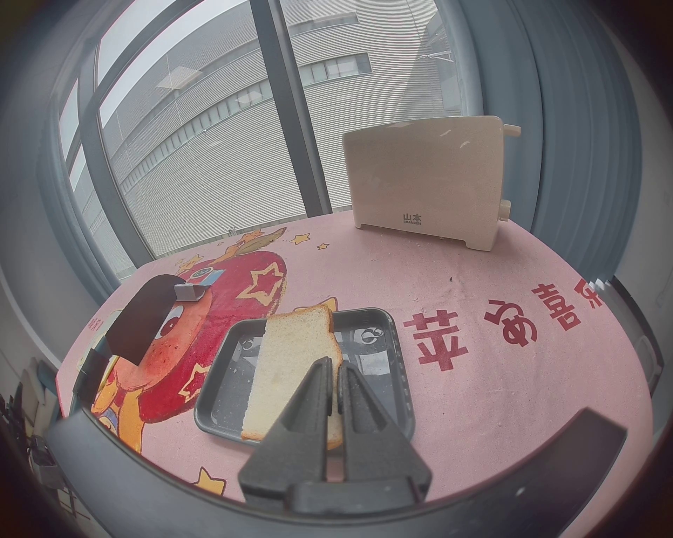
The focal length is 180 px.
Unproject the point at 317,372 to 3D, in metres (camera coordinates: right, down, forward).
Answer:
(-0.009, 0.047, 0.077)

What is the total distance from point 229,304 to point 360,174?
0.260 m

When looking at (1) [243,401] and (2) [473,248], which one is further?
(2) [473,248]

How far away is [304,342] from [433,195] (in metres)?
0.219

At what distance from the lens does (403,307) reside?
162 mm

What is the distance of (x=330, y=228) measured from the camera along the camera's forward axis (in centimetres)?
34.5

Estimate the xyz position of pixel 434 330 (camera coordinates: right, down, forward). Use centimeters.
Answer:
(8.1, 5.0, 13.6)

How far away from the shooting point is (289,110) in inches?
18.05

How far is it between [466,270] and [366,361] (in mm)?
150

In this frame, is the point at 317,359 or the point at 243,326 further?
the point at 243,326

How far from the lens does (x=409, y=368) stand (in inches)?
4.58

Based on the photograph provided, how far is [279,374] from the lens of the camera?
0.086 meters

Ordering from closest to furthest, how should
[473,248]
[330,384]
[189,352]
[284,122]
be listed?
[330,384] → [189,352] → [473,248] → [284,122]

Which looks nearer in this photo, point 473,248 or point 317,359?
point 317,359

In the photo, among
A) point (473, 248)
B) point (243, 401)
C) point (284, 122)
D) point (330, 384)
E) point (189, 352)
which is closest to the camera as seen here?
point (330, 384)

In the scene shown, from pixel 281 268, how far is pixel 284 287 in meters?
0.049

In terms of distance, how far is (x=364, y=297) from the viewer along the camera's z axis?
0.183m

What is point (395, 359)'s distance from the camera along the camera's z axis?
0.114 meters

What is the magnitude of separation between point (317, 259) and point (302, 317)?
0.159 m

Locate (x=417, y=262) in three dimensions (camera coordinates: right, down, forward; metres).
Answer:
(0.099, -0.009, 0.211)

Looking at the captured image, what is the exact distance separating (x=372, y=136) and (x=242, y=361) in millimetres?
296

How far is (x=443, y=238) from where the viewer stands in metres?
0.237

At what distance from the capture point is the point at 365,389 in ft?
0.220
